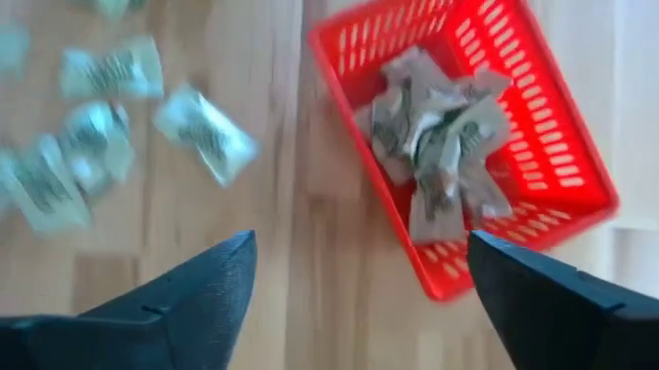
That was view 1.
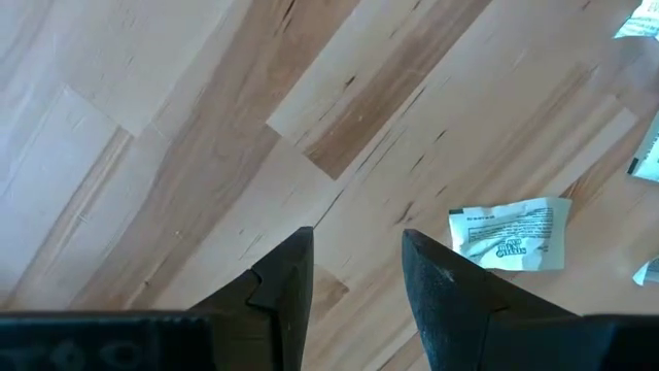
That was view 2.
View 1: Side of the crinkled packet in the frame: left.
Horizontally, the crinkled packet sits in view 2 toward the right.
